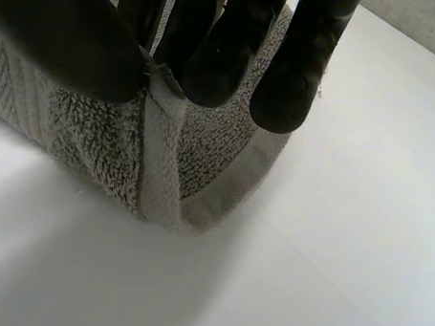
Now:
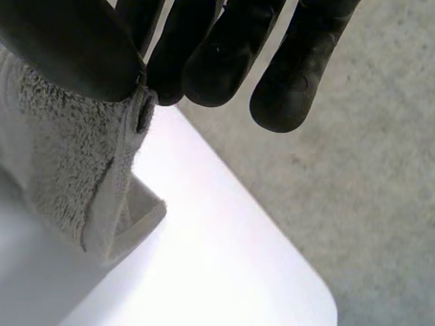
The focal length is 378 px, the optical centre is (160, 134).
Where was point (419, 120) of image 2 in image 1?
out of view
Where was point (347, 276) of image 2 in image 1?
out of view
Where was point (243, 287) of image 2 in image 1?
out of view
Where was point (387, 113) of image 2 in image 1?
out of view
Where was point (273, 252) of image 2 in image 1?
out of view
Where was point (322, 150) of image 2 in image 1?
out of view
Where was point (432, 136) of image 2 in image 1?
out of view
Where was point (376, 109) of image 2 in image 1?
out of view
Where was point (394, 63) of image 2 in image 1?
out of view
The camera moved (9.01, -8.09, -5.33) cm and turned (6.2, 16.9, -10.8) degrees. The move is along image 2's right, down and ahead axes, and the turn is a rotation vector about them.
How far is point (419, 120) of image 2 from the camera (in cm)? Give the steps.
Same point in image 1: out of view, so can't triangulate
Depth by eye ~ 57.8 cm
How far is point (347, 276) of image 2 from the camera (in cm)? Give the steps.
Same point in image 1: out of view, so can't triangulate
Depth by eye ~ 66.8 cm
